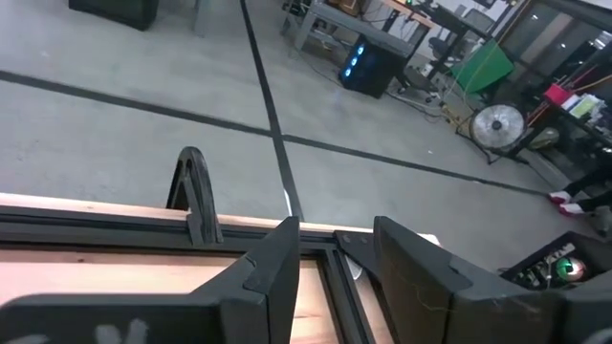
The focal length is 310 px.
[request] Depth of the surface at (x=311, y=59) minus depth of the surface at (x=530, y=273), in centimeters?
[reply] 152 cm
[request] What's the distance from my viewpoint to the surface at (x=367, y=24), in centimeters?
[reply] 302 cm
[request] I'm wondering how far the surface at (x=367, y=24) is from the surface at (x=311, y=59). [centimeters]
[reply] 65 cm
